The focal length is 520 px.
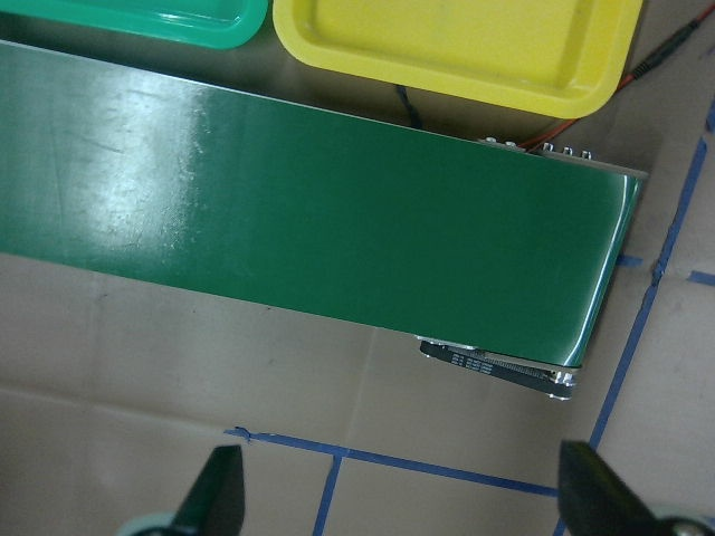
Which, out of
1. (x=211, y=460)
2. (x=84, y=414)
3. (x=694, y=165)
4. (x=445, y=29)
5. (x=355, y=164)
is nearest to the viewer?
(x=211, y=460)

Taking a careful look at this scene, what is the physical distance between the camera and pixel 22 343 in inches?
18.70

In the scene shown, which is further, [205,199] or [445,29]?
[445,29]

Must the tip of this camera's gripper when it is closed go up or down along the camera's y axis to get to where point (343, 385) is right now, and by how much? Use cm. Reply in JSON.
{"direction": "down", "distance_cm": 5.4}

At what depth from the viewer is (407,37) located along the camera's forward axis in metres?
0.41

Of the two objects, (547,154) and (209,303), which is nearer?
(547,154)

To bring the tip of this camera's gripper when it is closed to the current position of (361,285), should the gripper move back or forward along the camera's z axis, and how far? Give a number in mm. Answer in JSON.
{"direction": "forward", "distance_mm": 226}

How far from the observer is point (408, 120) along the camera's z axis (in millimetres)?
427

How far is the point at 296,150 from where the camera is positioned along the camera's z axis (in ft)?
1.19

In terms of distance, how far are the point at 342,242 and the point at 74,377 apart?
0.997 ft

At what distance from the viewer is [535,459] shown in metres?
0.51

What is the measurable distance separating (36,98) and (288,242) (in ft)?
0.65

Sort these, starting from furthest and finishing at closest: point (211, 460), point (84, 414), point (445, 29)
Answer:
point (84, 414) > point (445, 29) > point (211, 460)

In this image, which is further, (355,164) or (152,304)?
(152,304)

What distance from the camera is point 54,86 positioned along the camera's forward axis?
35.0cm

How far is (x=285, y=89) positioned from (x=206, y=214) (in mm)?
127

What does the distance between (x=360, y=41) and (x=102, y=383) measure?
1.266ft

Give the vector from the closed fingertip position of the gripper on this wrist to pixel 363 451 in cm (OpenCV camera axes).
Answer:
(-1.1, 12.3, 34.6)

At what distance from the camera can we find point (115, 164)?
36.4 centimetres

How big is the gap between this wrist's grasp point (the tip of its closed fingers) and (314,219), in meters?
0.24

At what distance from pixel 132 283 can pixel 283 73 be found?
0.743 ft

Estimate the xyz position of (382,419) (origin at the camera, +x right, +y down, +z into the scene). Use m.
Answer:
(0.018, 0.149, 0.497)

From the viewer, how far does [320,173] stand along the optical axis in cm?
36.6

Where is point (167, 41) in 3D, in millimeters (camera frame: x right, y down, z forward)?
(-157, -177, 409)

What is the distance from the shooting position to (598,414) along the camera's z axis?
49.6cm

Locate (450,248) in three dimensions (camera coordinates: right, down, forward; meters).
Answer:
(0.063, -0.012, 0.379)

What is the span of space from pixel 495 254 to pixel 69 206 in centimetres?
31.1
